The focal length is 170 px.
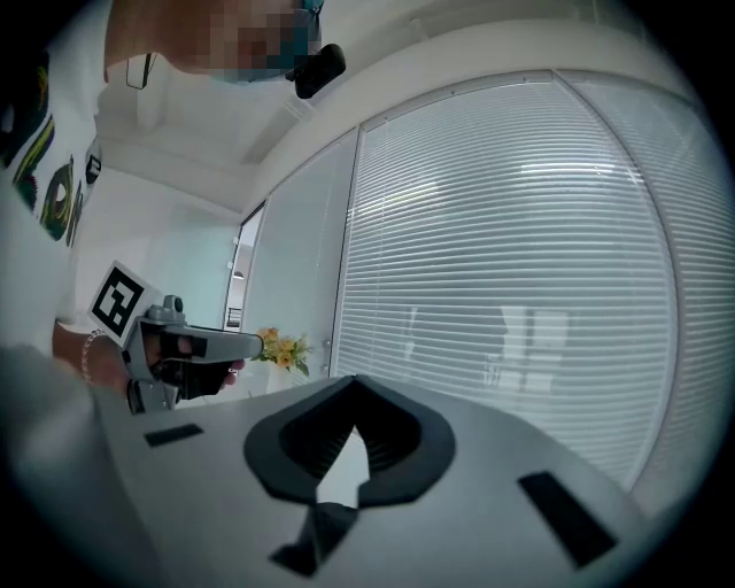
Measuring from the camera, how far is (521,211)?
1.165 feet

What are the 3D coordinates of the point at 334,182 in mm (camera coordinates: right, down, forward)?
(-179, -592, 845)

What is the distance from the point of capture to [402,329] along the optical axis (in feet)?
1.678

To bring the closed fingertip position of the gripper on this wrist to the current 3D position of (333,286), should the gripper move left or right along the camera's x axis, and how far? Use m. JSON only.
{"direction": "left", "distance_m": 0.134}

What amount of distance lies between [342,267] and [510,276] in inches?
22.55

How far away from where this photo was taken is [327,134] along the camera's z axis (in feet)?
3.256

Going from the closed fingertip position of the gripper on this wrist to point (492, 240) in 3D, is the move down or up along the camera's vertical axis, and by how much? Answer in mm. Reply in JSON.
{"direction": "up", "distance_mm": 189}

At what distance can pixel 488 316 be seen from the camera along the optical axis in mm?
382

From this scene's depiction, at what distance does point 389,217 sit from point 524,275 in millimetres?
465

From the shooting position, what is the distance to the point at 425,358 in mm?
457

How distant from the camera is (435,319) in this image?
1.508 feet

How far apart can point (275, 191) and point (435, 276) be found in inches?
63.47

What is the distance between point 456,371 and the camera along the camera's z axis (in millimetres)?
403

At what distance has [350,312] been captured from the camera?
2.089 feet

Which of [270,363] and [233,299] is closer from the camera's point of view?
[270,363]

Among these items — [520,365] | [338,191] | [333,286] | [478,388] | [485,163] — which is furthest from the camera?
[338,191]

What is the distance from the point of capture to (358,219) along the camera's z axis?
2.280ft

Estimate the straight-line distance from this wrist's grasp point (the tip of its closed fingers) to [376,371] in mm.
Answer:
481

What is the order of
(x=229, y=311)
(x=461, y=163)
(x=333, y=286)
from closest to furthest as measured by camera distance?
(x=461, y=163) → (x=333, y=286) → (x=229, y=311)

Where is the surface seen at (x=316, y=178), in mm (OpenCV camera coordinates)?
(-326, -714, 968)

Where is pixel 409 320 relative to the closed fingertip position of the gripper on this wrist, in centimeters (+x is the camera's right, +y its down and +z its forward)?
(13.1, 3.7, 39.8)

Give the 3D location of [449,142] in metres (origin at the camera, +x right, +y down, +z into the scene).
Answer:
(0.312, -0.564, 0.506)

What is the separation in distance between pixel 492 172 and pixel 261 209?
6.603ft

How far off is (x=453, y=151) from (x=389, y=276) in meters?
0.525

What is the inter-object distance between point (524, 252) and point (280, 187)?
1.681 m

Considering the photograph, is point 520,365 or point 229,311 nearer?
point 520,365

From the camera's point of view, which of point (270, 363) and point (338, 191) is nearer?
point (270, 363)
